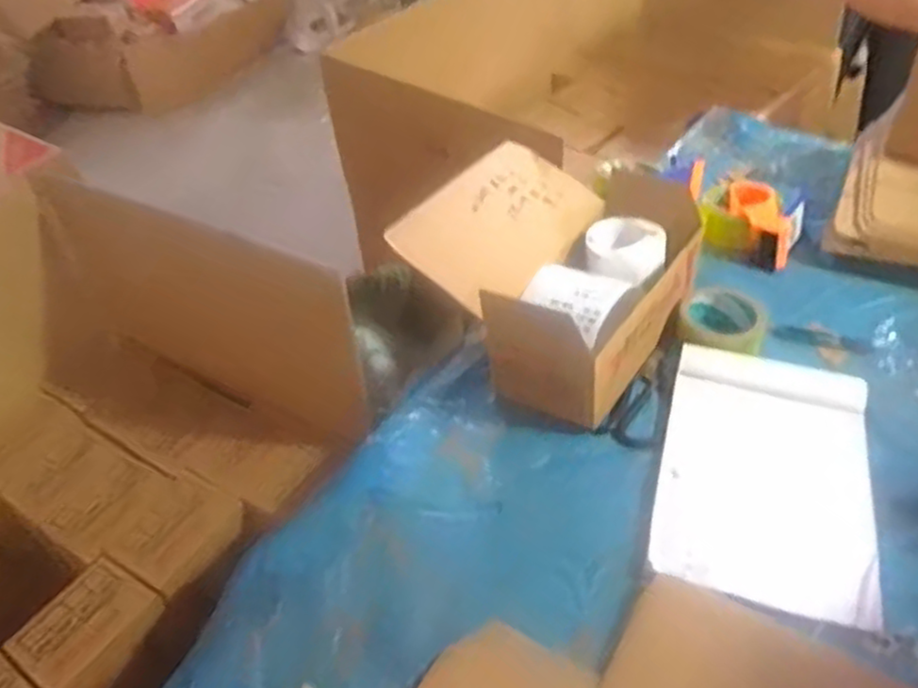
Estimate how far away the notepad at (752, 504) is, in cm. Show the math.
Opposite edges: (764, 358), (766, 606)
Physical span ≈ 24.1 cm
Span in the image = √((766 − 764)² + (606 − 358)²) = 248 px
Focal length ≈ 720 px
Distance = focal length × physical span / span in the image = 720 × 24.1 / 248 = 70.0 cm
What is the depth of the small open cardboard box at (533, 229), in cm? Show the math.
Opposite edges: (430, 195), (602, 422)
Physical span ≈ 32.9 cm
Span in the image = √((602 − 430)² + (422 − 195)²) = 285 px
Distance = focal length × physical span / span in the image = 720 × 32.9 / 285 = 83.1 cm
